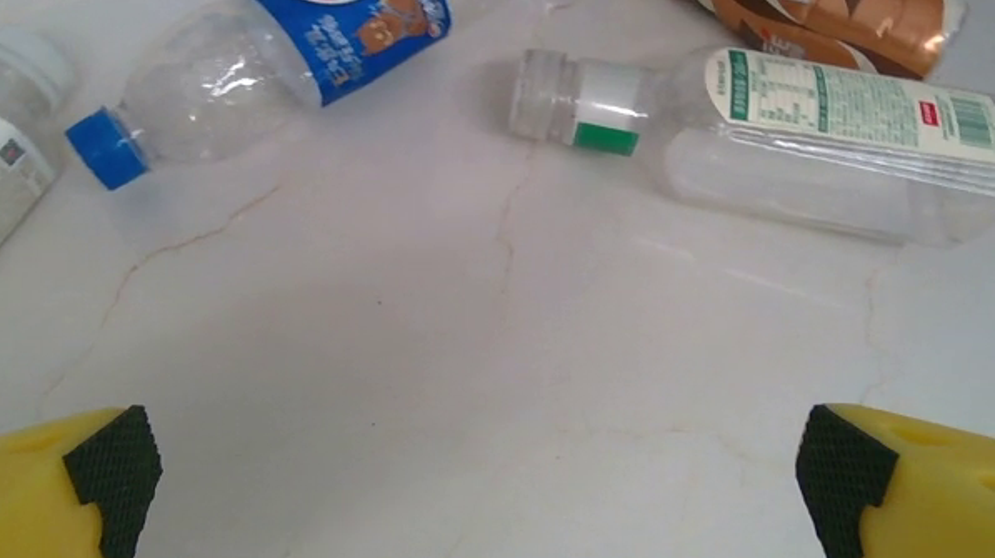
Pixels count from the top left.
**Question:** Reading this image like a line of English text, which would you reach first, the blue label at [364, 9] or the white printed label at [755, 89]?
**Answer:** the blue label

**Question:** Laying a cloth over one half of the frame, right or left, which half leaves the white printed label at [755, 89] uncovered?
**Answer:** left

